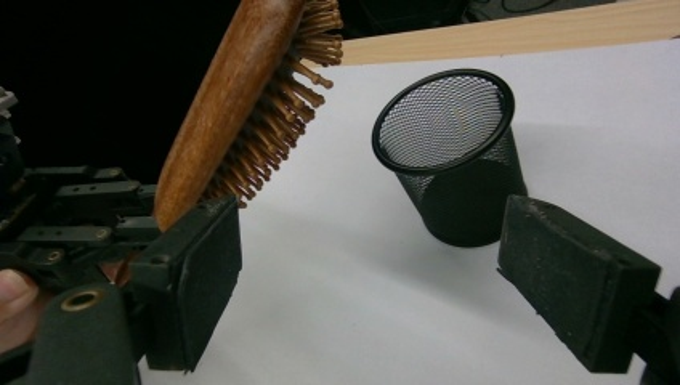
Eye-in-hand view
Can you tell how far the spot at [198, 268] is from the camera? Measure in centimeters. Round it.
7 centimeters

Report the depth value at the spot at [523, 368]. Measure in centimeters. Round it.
20 centimeters

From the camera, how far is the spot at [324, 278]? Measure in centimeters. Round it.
31 centimeters

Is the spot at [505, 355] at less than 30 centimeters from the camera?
yes

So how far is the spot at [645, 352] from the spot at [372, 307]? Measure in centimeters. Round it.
22 centimeters

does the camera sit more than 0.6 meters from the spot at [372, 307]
no

